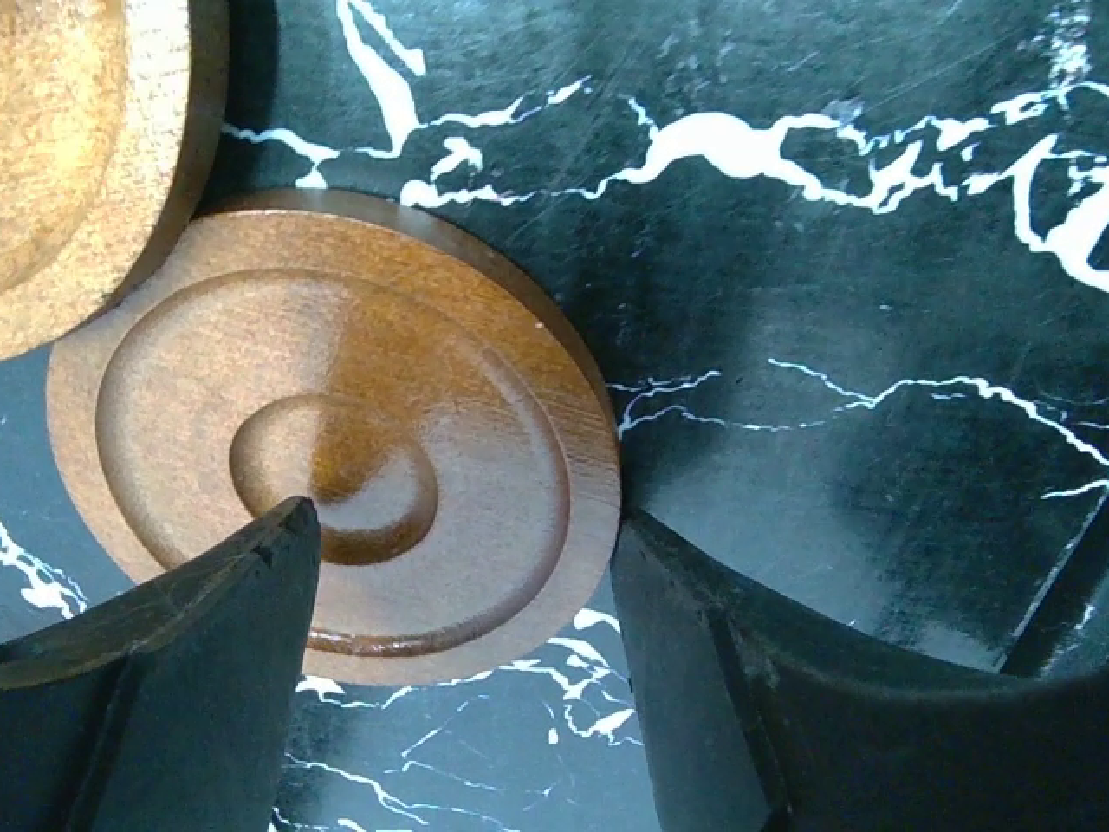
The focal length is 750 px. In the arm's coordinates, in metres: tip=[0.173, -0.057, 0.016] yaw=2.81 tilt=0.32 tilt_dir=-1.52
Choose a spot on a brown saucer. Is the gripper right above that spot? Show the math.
Brown saucer: at (337, 363)
Going straight down, the gripper lands at: (461, 512)
Gap right in the picture ≈ -0.021 m
Gap up in the picture ≈ 0.034 m
Picture right, in the arm's axes = (cos(yaw), sin(yaw)) = (cos(2.81), sin(2.81)) = (-0.946, 0.326)
Picture up, in the arm's axes = (-sin(yaw), cos(yaw)) = (-0.326, -0.946)
Move = gap right * picture right + gap up * picture up = -0.021 * (-0.946, 0.326) + 0.034 * (-0.326, -0.946) = (0.009, -0.039) m
Target = tip + move = (0.173, -0.057) + (0.009, -0.039) = (0.182, -0.096) m
Length of the move = sqrt(0.009^2 + (-0.039)^2) = 0.040 m
Lined up (within 0.02 m)? 0.040 >= 0.02, so no
